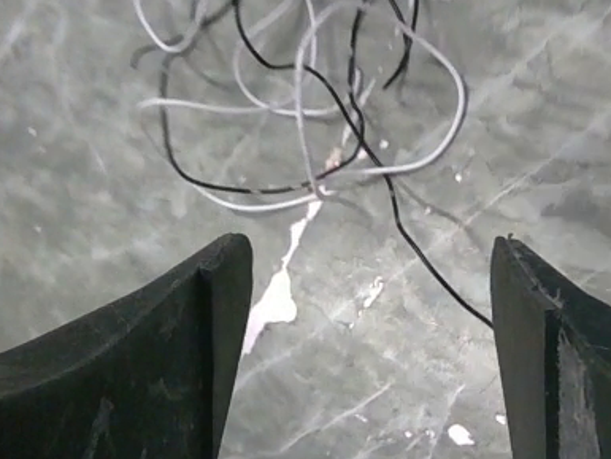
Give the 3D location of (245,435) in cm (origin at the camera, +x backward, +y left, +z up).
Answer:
(-27.1, 2.1, -7.7)

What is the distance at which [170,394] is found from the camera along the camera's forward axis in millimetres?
102

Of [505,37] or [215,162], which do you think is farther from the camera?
[215,162]

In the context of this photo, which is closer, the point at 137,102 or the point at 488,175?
the point at 488,175

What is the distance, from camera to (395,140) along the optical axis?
226 mm

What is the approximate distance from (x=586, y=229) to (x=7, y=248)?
269 millimetres

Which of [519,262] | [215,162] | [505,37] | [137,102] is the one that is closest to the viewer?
[519,262]

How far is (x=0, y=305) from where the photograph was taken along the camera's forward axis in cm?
35.2

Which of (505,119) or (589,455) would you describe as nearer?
(589,455)

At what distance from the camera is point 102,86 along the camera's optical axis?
0.303 meters

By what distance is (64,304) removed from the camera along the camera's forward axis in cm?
32.6

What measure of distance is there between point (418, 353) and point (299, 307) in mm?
48

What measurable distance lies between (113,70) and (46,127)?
4.9 centimetres

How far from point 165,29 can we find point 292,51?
64mm

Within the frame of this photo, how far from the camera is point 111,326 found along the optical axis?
98 millimetres

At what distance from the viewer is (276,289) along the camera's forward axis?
0.258m

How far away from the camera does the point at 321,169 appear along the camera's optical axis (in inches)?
9.57

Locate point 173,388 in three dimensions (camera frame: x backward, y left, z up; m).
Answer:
(-0.103, 0.018, -0.022)

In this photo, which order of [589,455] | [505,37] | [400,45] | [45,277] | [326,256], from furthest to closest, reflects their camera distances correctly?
[45,277] → [326,256] → [400,45] → [505,37] → [589,455]

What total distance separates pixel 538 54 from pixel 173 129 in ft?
0.489

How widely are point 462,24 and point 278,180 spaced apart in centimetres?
8.7

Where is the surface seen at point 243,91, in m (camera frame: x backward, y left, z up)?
(-0.260, 0.023, 0.052)

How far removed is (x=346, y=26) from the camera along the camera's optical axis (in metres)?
0.233
